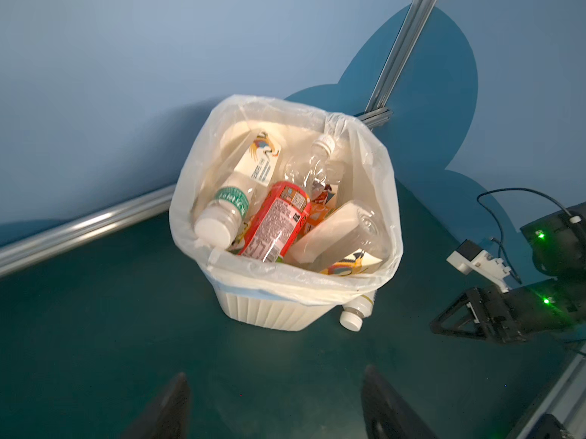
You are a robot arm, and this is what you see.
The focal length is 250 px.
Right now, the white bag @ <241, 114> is 316 millimetres from the gripper tips.
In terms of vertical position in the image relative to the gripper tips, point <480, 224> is further up.
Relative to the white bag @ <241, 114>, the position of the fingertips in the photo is lower.
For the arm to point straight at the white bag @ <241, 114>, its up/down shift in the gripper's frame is 55 millimetres up.
